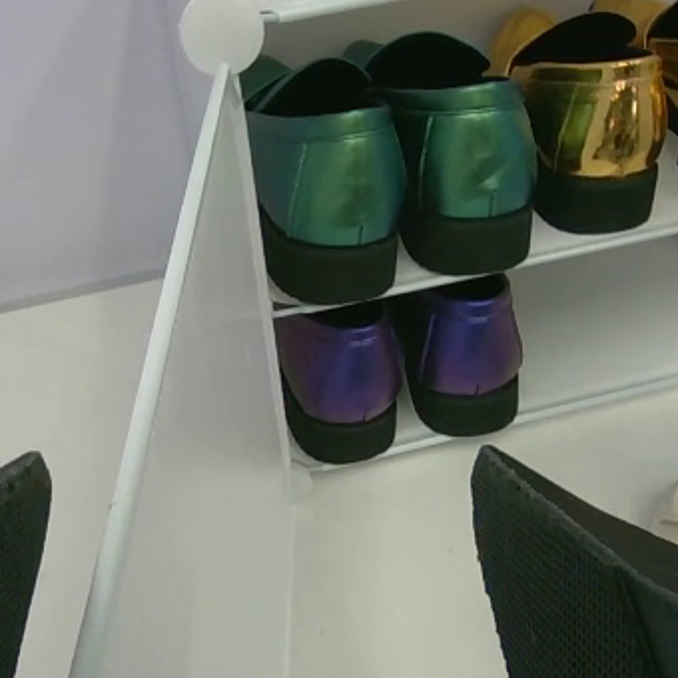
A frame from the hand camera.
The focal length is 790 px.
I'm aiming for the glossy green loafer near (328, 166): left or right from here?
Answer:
The glossy green loafer near (328, 166)? right.
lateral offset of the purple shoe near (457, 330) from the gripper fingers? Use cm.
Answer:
Probably 12.9 centimeters to the right.
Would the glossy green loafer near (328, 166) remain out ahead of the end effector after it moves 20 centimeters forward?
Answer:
Yep.
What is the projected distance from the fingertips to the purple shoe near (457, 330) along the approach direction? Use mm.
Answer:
Approx. 262 millimeters.
